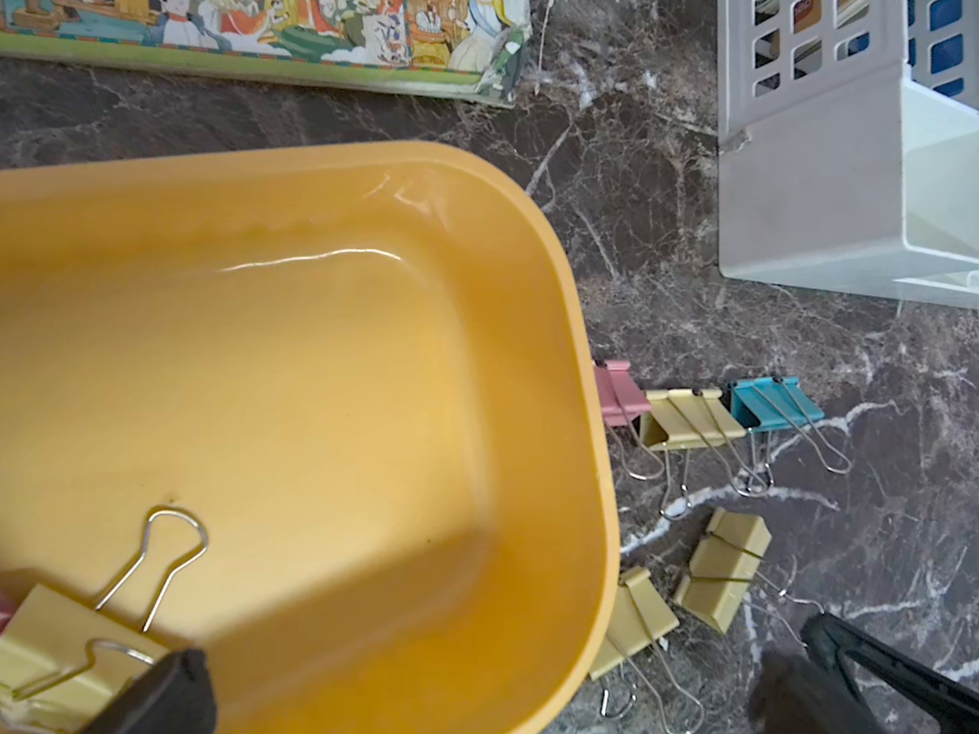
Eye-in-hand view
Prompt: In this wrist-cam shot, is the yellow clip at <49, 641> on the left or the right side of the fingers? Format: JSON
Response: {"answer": "left"}

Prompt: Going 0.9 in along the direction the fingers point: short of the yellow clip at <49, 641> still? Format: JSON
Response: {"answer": true}

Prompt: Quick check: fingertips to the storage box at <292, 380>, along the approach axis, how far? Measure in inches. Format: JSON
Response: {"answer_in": 4.6}

